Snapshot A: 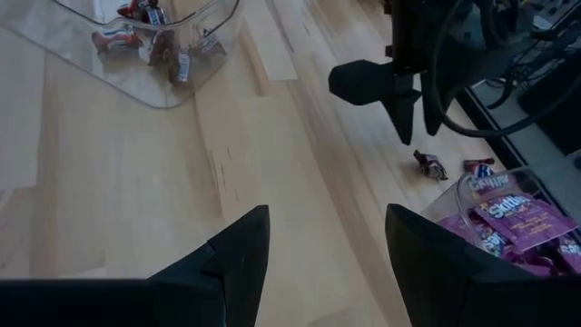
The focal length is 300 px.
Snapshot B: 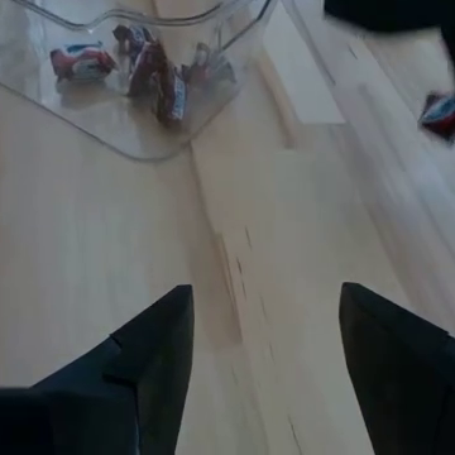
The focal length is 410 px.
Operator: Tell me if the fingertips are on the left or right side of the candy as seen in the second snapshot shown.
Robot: right
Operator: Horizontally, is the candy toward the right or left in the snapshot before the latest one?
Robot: left
